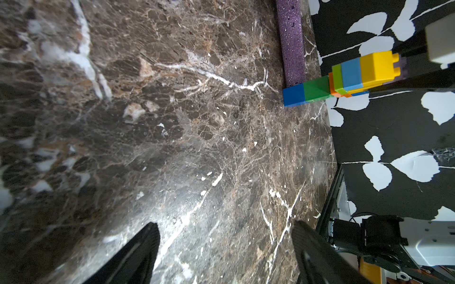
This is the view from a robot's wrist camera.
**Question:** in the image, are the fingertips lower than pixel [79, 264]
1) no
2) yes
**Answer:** 1) no

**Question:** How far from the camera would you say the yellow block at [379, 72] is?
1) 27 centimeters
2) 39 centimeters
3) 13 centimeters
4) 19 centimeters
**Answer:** 4) 19 centimeters

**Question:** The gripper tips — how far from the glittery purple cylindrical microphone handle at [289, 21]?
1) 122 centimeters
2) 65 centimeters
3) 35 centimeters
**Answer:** 3) 35 centimeters

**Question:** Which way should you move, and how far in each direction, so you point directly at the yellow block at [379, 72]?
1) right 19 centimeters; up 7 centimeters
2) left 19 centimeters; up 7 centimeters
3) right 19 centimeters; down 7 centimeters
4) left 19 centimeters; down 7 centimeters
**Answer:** 1) right 19 centimeters; up 7 centimeters

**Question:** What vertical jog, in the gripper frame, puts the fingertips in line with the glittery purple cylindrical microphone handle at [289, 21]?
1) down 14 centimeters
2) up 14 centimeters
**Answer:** 2) up 14 centimeters

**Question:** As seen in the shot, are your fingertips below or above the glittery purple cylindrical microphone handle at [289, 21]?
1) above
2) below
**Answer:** 2) below

